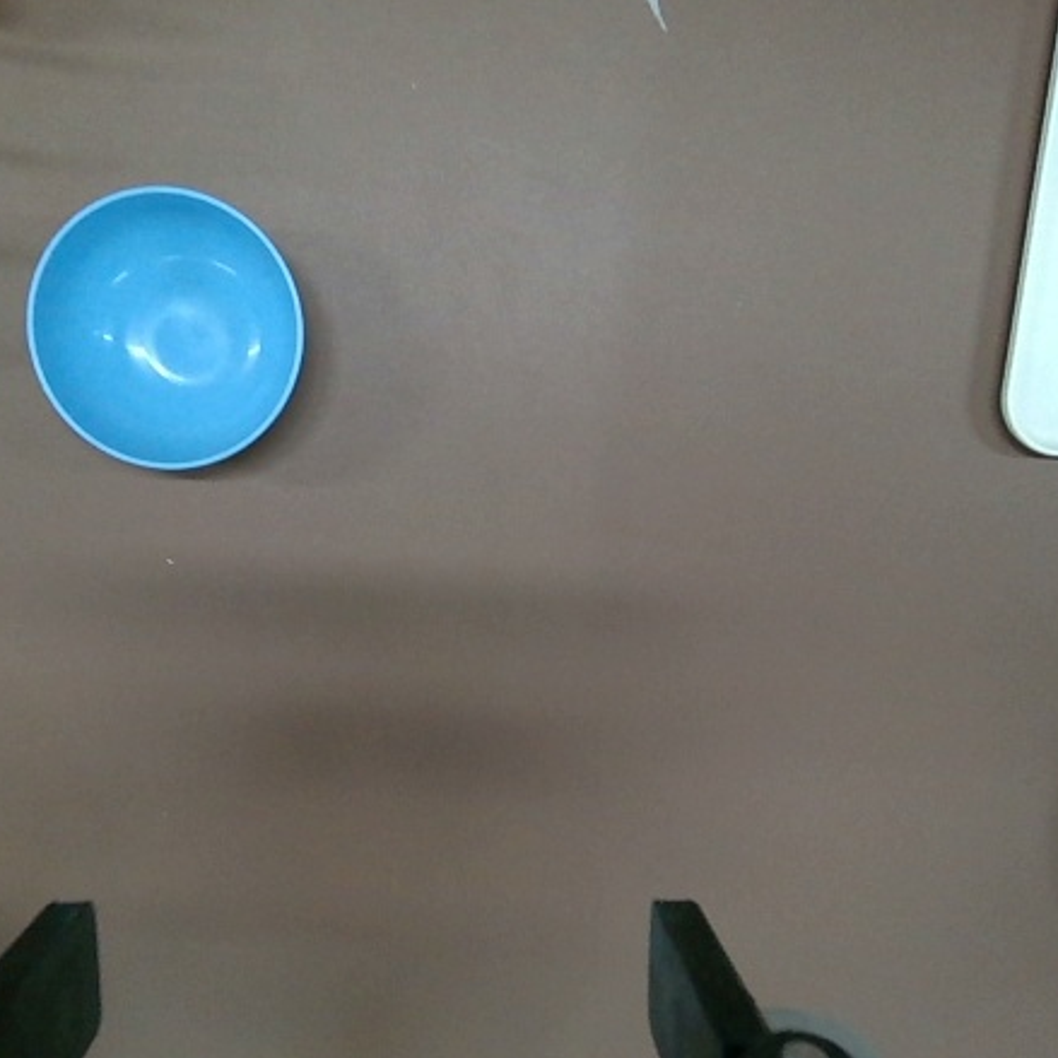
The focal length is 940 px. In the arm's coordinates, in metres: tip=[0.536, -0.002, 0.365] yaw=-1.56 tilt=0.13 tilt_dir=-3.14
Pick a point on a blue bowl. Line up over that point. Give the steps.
Blue bowl: pixel (165, 304)
Going straight down, the gripper lands at: (418, 537)
Offset right in the image ≈ -0.131 m
Offset up in the image ≈ 0.129 m
Image right, in the arm's axes = (cos(yaw), sin(yaw)) = (cos(-1.56), sin(-1.56)) = (0.011, -1.000)
Image up, in the arm's axes = (-sin(yaw), cos(yaw)) = (1.000, 0.011)
Move = offset right × image right + offset up × image up = -0.131 × (0.011, -1.000) + 0.129 × (1.000, 0.011) = (0.128, 0.132) m
Target = tip + move = (0.536, -0.002) + (0.128, 0.132) = (0.664, 0.130) m
Distance to move = √(0.128² + 0.132²) = 0.184 m
Lined up before the move (within 0.02 m)? 0.184 ≥ 0.02, so no
